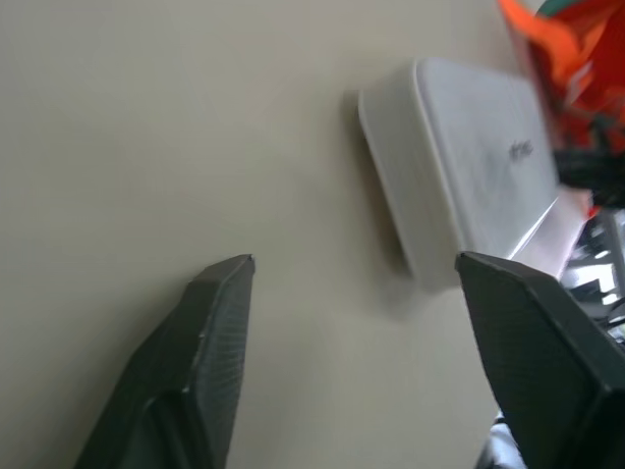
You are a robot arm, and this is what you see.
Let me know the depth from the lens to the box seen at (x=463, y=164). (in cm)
Somewhere near 13cm.
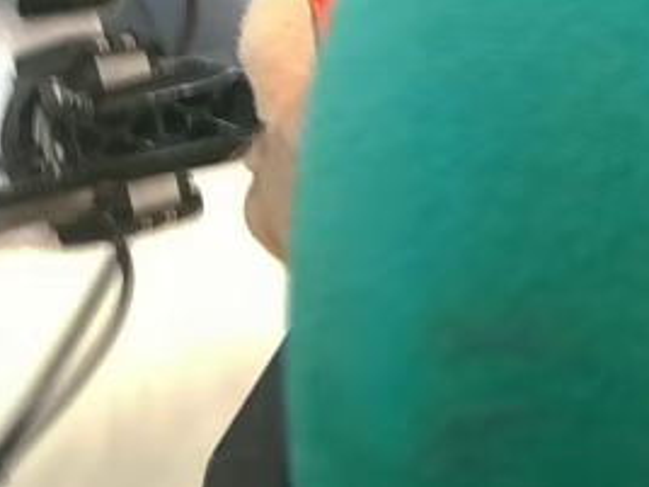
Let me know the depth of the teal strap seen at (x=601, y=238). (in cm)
Somewhere near 5cm.
